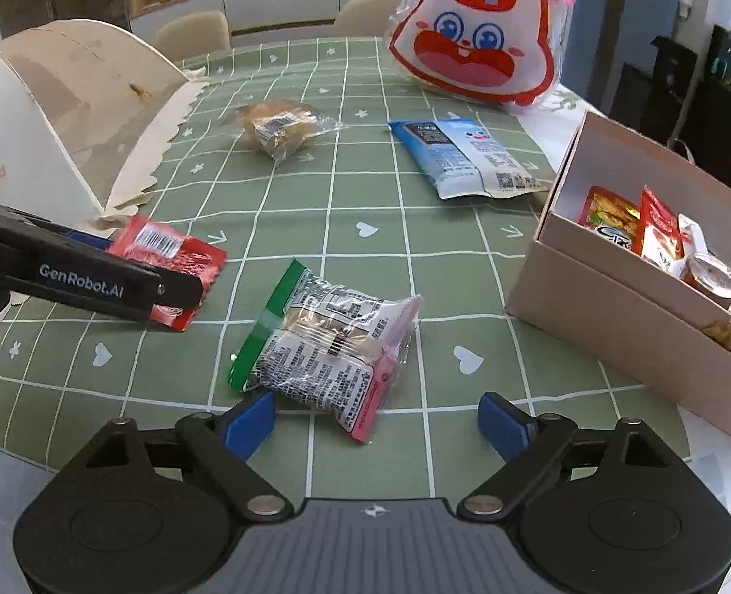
deeper object, the point at (318, 392) vs the point at (115, 342): the point at (115, 342)
the point at (93, 324)/the point at (580, 484) closer to camera: the point at (580, 484)
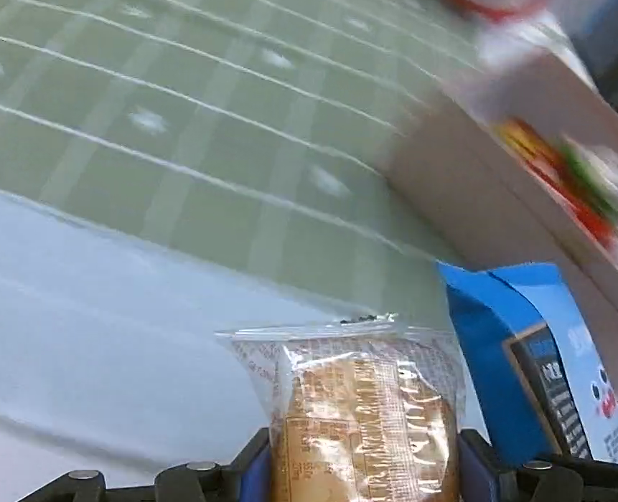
deeper object, the point at (9, 291) vs the point at (548, 493): the point at (9, 291)
the point at (120, 433)/the point at (425, 237) closer to camera: the point at (120, 433)
